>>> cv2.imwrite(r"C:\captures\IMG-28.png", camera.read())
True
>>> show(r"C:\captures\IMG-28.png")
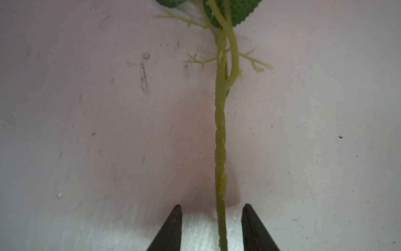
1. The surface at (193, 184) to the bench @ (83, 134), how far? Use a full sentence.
The segment joining the surface at (193, 184) and the bench @ (83, 134) has a length of 2.7 in.
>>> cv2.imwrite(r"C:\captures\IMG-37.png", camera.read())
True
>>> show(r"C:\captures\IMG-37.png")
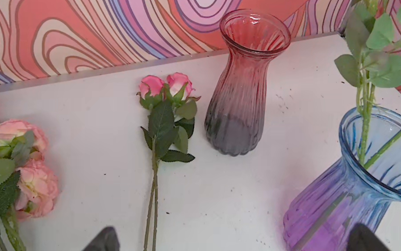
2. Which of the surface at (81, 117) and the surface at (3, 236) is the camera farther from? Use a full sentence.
Given the surface at (81, 117) and the surface at (3, 236), the farther one from the lens is the surface at (81, 117).
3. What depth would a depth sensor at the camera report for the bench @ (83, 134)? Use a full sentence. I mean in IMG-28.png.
The estimated depth of the bench @ (83, 134) from the camera is 3.6 in.
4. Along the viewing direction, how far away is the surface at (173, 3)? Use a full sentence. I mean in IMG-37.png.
From where the picture was taken, the surface at (173, 3) is about 23.8 in away.
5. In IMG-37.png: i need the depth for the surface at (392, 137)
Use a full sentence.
The surface at (392, 137) sits 12.2 in from the camera.
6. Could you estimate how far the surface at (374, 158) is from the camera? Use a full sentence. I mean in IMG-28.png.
Looking through the camera, the surface at (374, 158) is about 4.3 in away.
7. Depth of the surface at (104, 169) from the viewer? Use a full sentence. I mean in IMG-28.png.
Relative to the camera, the surface at (104, 169) sits at a depth of 3.7 in.
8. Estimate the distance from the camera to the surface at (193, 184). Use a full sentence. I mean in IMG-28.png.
The distance between the lens and the surface at (193, 184) is 3.9 in.
